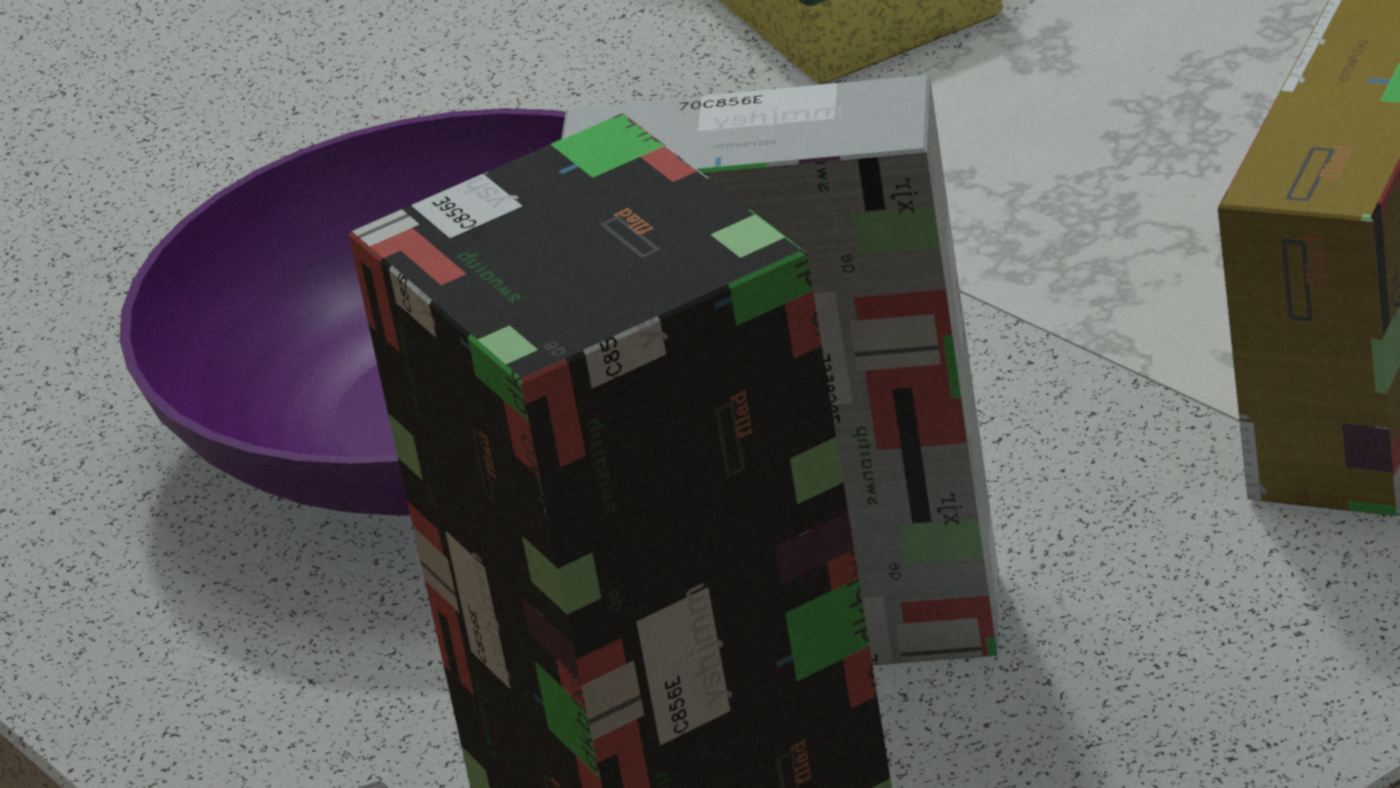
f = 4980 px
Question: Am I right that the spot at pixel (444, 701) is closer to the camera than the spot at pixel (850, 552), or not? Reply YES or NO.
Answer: NO

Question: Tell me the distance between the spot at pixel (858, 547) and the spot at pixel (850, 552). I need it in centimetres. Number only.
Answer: 18

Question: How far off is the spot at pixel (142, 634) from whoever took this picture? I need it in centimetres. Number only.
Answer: 135

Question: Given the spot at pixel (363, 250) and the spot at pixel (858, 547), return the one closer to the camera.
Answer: spot at pixel (363, 250)

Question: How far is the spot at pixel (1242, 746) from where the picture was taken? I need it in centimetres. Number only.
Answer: 124

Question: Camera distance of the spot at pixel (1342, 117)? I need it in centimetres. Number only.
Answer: 130

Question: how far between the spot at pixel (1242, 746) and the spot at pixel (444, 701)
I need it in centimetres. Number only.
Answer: 21

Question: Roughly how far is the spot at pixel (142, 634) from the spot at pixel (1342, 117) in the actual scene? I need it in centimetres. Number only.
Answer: 35

